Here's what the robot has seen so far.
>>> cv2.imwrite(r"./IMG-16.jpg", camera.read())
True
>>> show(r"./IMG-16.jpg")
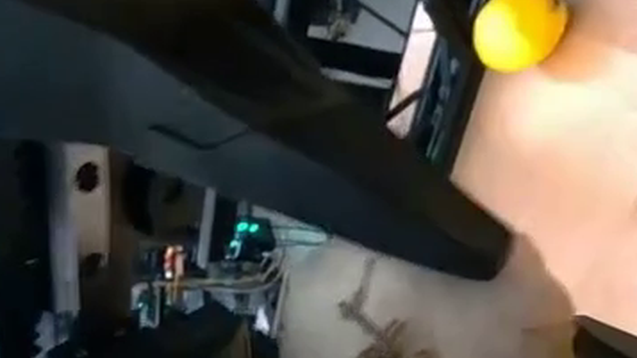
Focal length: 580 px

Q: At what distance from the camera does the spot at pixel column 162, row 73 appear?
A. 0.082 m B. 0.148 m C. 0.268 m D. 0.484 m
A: A
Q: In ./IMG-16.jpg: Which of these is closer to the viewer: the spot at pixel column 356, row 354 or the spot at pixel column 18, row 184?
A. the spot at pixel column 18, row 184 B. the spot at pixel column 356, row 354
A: B
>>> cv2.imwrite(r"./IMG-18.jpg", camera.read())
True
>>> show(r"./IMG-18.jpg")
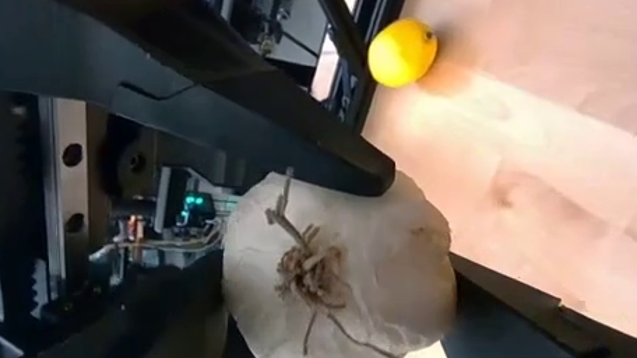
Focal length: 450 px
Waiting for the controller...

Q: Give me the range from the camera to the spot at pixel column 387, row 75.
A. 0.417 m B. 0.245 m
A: A
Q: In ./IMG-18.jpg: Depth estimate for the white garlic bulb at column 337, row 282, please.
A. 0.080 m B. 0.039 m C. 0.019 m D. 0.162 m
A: A
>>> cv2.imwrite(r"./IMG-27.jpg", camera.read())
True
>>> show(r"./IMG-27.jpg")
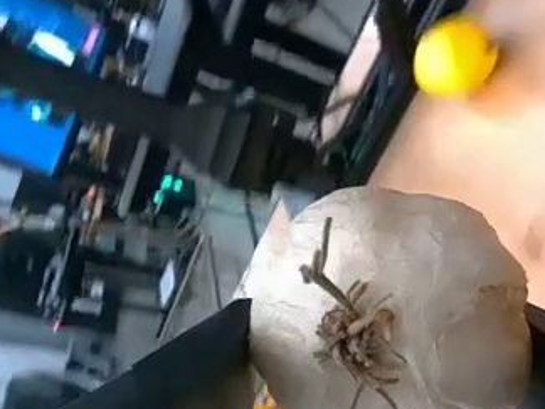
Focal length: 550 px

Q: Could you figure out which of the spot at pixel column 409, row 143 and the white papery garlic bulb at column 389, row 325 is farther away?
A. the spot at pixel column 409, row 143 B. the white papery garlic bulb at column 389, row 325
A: A
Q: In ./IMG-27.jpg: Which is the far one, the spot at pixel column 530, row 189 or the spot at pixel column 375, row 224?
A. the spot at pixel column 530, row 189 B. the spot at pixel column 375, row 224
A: A
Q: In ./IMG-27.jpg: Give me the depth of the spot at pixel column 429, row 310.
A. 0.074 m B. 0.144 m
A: A
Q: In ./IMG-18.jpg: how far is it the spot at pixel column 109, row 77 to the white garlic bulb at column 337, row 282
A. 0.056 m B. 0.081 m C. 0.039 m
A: A
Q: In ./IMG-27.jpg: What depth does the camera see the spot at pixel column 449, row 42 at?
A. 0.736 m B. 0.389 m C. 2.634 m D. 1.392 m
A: B
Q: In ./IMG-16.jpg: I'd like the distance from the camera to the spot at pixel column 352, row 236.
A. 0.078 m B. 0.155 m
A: A
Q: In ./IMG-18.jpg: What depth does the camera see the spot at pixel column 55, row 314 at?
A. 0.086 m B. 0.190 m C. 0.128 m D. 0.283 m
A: C
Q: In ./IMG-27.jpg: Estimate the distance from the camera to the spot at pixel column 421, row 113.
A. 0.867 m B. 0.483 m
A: B
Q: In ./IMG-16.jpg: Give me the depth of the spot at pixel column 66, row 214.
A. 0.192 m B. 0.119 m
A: B
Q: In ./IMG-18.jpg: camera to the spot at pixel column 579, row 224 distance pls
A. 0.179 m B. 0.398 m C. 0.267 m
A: C
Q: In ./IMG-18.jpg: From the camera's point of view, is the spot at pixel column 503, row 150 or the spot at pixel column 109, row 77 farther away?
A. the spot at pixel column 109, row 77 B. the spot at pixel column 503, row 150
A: B
